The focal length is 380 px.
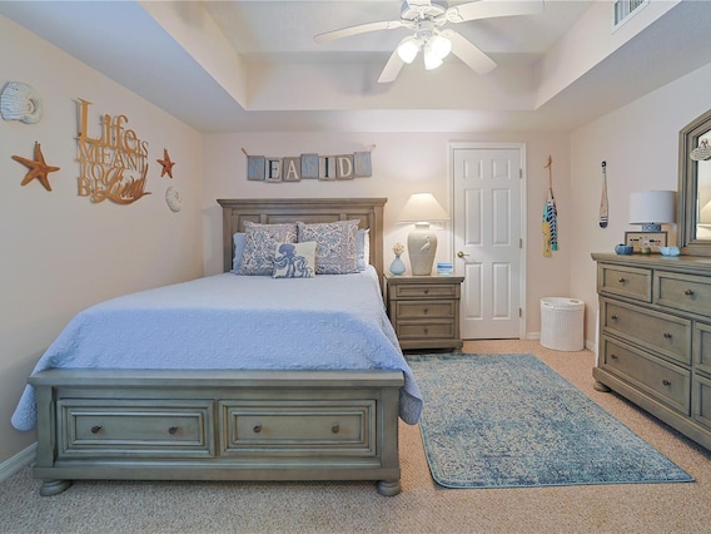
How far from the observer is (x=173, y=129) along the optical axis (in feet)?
11.4

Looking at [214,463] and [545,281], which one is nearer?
[214,463]

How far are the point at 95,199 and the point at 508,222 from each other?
11.9 ft

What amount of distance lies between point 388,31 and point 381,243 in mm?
1876

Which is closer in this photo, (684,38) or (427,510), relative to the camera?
(427,510)

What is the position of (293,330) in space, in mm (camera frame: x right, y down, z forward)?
(-276, 284, 1741)

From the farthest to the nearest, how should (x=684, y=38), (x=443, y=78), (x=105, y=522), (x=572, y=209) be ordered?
(x=572, y=209), (x=443, y=78), (x=684, y=38), (x=105, y=522)

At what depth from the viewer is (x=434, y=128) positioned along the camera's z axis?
3835mm

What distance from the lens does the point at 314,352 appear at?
172cm

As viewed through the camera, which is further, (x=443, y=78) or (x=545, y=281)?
(x=545, y=281)

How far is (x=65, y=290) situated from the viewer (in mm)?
2267

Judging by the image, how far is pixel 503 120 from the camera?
3572 mm

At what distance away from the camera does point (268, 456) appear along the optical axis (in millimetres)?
1684

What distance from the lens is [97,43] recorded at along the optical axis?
7.05 feet

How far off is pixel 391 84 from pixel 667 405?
2.97m

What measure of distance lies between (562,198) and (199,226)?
3.83m

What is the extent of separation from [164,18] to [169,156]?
62.7 inches

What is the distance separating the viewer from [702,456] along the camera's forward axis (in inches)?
72.4

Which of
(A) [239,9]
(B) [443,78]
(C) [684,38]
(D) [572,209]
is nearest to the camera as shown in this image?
(C) [684,38]

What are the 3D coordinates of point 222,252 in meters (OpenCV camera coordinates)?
(-1.40, -0.15, 4.10)

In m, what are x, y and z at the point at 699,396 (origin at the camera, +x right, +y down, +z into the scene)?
(1.73, 0.65, 1.86)

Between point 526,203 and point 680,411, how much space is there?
8.19 ft

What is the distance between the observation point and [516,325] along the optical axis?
408 cm
